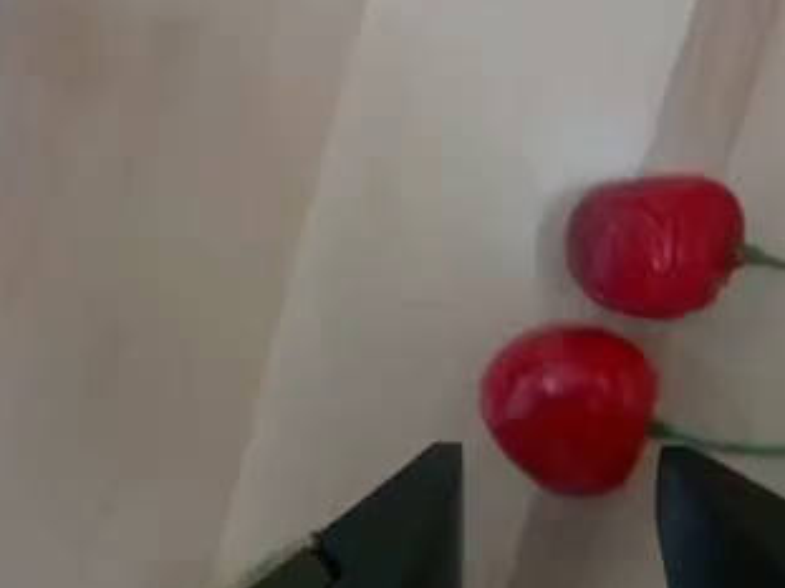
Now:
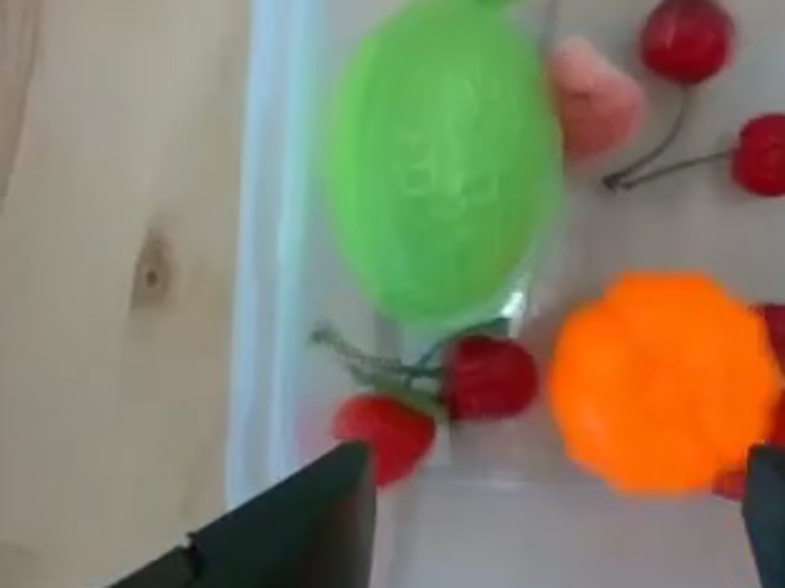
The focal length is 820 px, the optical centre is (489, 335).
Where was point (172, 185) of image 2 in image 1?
out of view
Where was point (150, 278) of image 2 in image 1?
out of view
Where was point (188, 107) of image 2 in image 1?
out of view
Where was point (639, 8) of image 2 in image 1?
out of view
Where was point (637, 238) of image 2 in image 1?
out of view
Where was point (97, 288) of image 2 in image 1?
out of view
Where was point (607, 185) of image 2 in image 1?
out of view
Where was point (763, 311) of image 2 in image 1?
out of view
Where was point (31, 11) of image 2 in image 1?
out of view
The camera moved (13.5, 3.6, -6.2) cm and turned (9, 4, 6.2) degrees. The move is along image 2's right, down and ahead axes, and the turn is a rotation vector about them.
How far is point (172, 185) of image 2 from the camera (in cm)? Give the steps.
Match in image 1: out of view, so can't triangulate
Depth ≈ 19.5 cm
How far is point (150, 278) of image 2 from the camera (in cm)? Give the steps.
Match in image 1: out of view, so can't triangulate
Depth ≈ 19.4 cm
